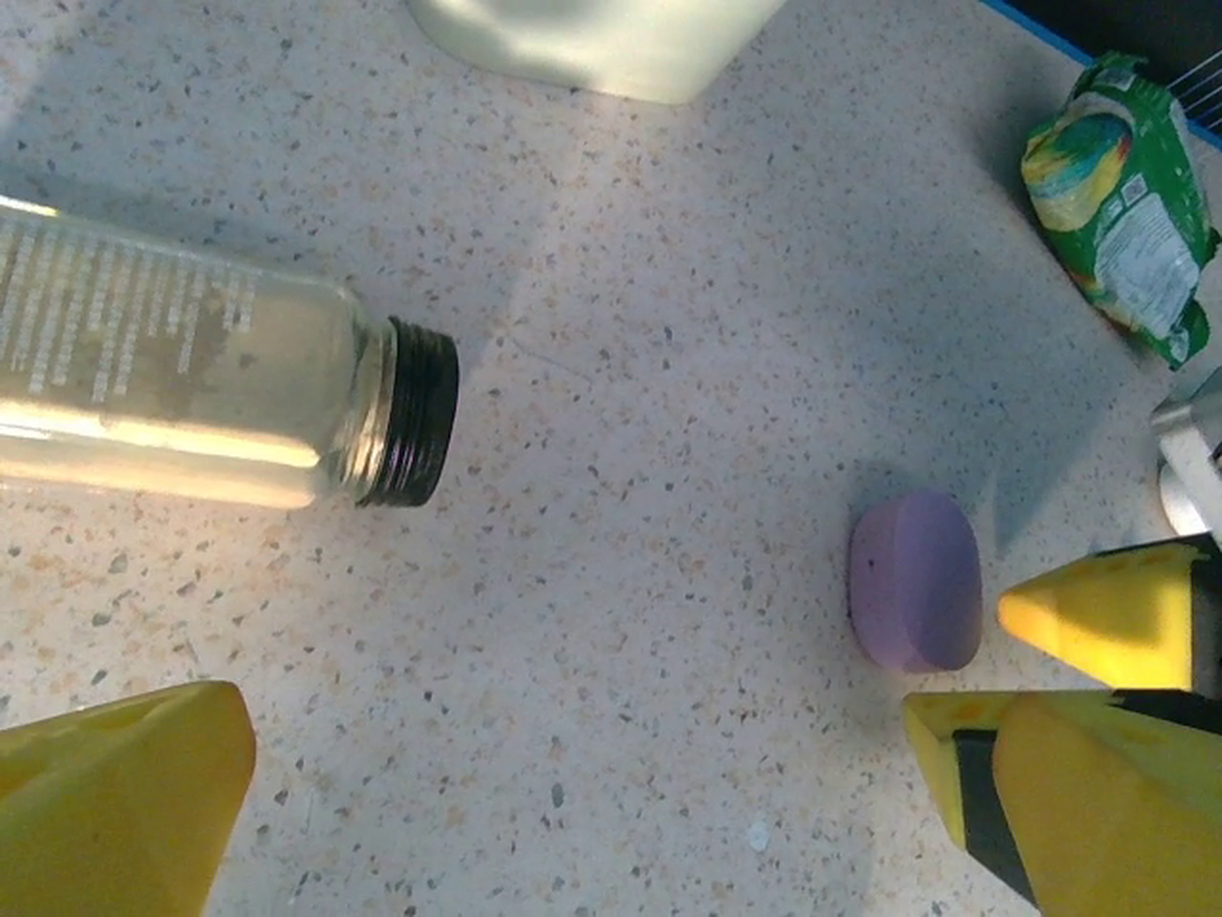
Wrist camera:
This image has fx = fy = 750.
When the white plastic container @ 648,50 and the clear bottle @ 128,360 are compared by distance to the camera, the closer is the clear bottle.
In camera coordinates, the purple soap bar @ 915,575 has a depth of 24.0 cm.
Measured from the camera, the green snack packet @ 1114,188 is 37.4 cm away.
